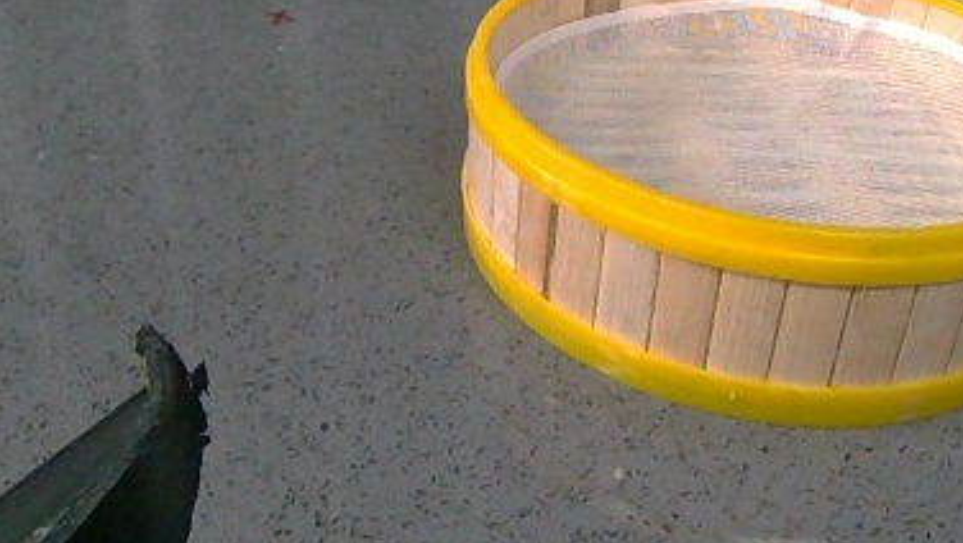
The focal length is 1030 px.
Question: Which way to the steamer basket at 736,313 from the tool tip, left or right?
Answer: Right.

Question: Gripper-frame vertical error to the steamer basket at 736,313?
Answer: 10.1 centimetres down.

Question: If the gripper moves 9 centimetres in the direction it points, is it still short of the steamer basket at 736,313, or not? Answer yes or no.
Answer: Yes.

